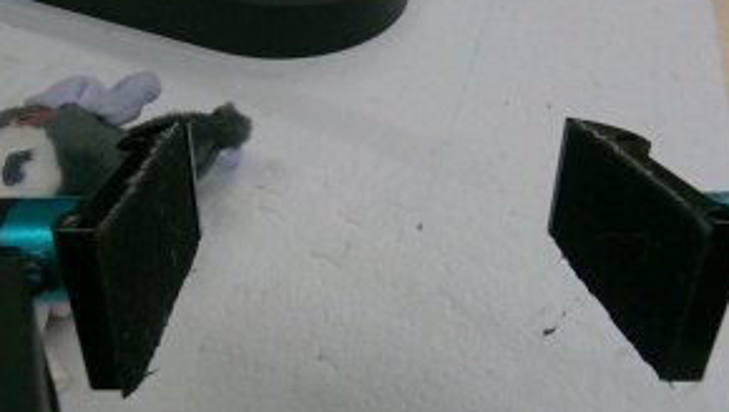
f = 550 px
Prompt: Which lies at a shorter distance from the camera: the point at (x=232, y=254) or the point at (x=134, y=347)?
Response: the point at (x=134, y=347)

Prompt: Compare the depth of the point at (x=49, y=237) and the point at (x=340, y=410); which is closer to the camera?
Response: the point at (x=49, y=237)

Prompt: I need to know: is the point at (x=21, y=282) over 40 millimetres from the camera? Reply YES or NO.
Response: YES

